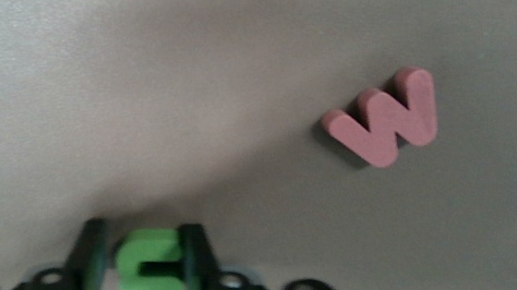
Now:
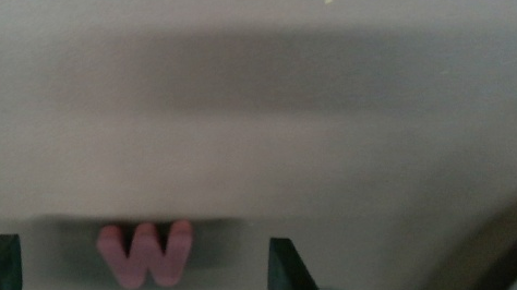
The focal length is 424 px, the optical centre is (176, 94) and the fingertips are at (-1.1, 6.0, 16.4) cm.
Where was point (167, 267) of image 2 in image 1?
[417, 121]
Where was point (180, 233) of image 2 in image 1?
[411, 73]
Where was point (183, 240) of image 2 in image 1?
[420, 78]
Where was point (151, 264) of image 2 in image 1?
[397, 126]
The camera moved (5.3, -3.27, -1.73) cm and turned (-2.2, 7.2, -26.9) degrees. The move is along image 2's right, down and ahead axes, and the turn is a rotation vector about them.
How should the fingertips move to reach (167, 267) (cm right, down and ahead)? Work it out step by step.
Match in image 1: (417, 121)
Lens distortion: small
Without the rotation = (417, 121) rotated by (2.2, -7.2, 26.9) degrees = (320, 192)
Shift in x = 320 − 167 = 153 px
Pixels from centre = 320 − 176 = 144 px
Depth = (focal length × move right − pixels from centre × move ahead) / shift = (424 × 5.3 − 144 × (-1.73)) / 153 = (2247.2 − (-249.12)) / 153 = 2496.32 / 153 = 16.3 cm
Right of the camera = (x − centre x) × depth / focal length = (167 − 176) × 16.3 / 424 = -0.3 cm
Down from the camera = (y − centre y) × depth / focal length = (267 − 94) × 16.3 / 424 = 6.7 cm
Offset = (right, down, depth) − fingertips = (-0.3, 6.7, 16.3) − (-1.1, 6.0, 16.4) = (0.8, 0.7, -0.1) cm
If I closed now, would that point be between the fingertips? yes
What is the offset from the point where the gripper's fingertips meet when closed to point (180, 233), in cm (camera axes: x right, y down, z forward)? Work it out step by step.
Match in image 1: (411, 73)
Lens distortion: small
Without the rotation = (411, 73) rotated by (2.2, -7.2, 26.9) degrees = (336, 149)
Shift in x = 336 − 180 = 156 px
Pixels from centre = 336 − 176 = 160 px
Depth = (focal length × move right − pixels from centre × move ahead) / shift = (424 × 5.3 − 160 × (-1.73)) / 156 = (2247.2 − (-276.8)) / 156 = 2524 / 156 = 16.2 cm
Right of the camera = (x − centre x) × depth / focal length = (180 − 176) × 16.2 / 424 = 0.2 cm
Down from the camera = (y − centre y) × depth / focal length = (233 − 94) × 16.2 / 424 = 5.3 cm
Offset = (right, down, depth) − fingertips = (0.2, 5.3, 16.2) − (-1.1, 6.0, 16.4) = (1.3, -0.7, -0.2) cm
If I closed now, would that point be between the fingertips? yes
